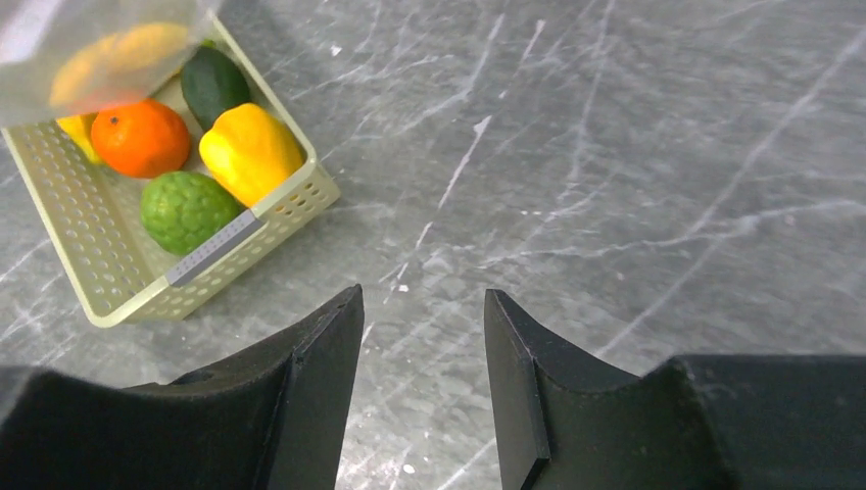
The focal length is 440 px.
[INFO] the yellow-orange pepper at pixel (247, 147) forward distance from tips along the approach axis (cm): 20.9
[INFO] fingertips → the orange-red round fruit (cm): 36.9
[INFO] the yellow-orange pepper at pixel (247, 147) L/R of the jaws: left
